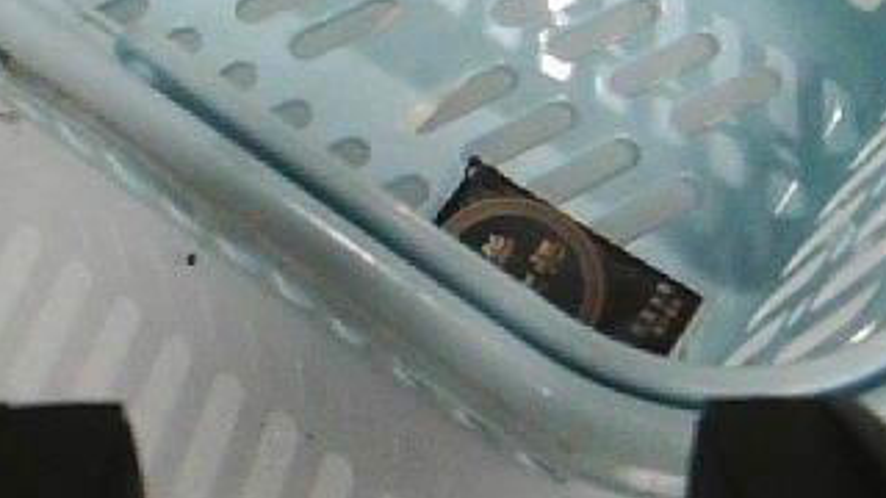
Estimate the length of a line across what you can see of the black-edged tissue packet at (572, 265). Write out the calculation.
Real span ~ 7.1 cm
Opposite edges: (454, 193), (683, 333)
Span in the image = sqrt((683 - 454)**2 + (333 - 193)**2) = 268 px
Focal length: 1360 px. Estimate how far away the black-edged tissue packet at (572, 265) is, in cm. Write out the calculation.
Distance = focal length * real span / span in the image = 1360 * 7.1 / 268 = 36.0 cm
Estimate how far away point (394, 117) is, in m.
0.417
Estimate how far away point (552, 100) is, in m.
0.419
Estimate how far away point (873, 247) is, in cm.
26.2
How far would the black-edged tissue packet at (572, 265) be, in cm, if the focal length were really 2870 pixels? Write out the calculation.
Distance = focal length * real span / span in the image = 2870 * 7.1 / 268 = 76.0 cm
